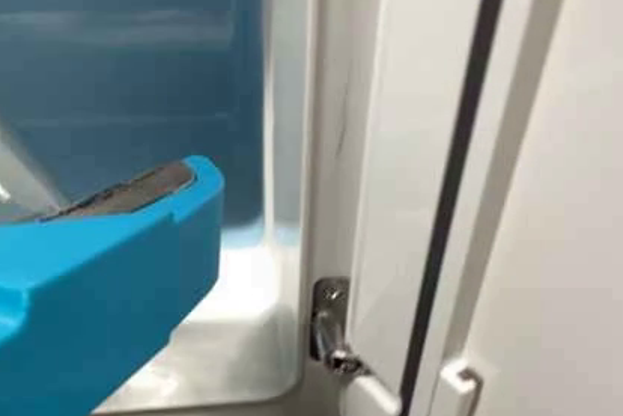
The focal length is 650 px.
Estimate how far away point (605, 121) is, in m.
0.105
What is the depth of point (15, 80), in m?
0.348
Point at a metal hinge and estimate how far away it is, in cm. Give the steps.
Location: (330, 350)
Endpoints: (321, 280), (342, 375)
Apparent size = sqrt((342 - 321)^2 + (375 - 280)^2) = 97 px
True size: about 2.9 cm
Depth = focal length * true size / apparent size = 650 * 2.9 / 97 = 19.4 cm
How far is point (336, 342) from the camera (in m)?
0.195
